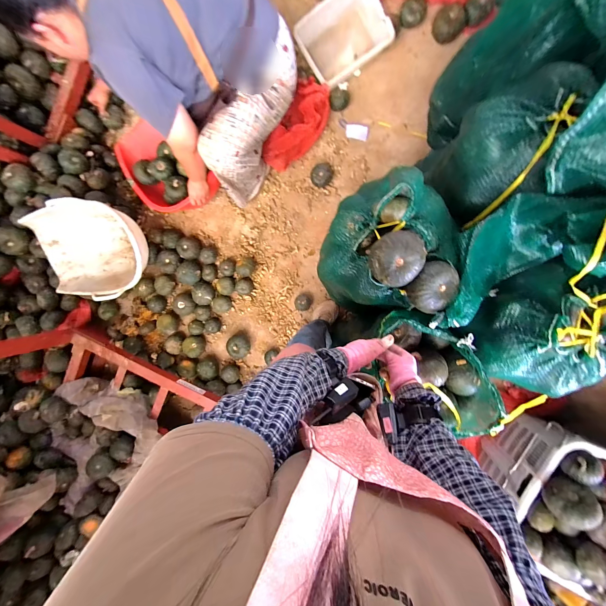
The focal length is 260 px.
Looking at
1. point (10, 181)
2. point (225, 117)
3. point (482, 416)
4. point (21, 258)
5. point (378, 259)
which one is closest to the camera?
point (378, 259)

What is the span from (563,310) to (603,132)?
0.331 m

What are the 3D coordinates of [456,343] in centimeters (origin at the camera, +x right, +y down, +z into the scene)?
(34.4, 9.0, 57.8)

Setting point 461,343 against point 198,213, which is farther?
point 198,213

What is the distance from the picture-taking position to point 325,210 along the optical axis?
116.1 centimetres

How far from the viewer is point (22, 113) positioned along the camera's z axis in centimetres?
97.6

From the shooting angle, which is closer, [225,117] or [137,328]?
[225,117]

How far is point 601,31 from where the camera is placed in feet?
1.712

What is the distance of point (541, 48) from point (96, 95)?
1529mm

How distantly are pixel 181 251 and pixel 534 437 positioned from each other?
5.176ft

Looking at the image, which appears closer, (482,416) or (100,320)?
(482,416)

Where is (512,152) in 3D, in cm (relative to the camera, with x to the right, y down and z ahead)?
(45.0, -32.3, 55.6)

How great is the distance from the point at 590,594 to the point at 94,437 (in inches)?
74.58

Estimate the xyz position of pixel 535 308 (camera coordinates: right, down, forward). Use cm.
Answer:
(51.0, 1.2, 56.6)

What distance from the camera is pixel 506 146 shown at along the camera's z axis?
55.5cm

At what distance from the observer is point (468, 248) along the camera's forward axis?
565 millimetres

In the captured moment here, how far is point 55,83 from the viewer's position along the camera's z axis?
102.2 cm

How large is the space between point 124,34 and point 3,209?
958 millimetres

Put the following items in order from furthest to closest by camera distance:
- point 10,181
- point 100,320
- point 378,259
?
point 100,320
point 10,181
point 378,259

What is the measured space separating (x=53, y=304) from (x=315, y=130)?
4.522 ft

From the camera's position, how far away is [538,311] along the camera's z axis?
22.12 inches

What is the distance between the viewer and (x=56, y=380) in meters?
1.210

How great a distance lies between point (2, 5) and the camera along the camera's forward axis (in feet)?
1.871
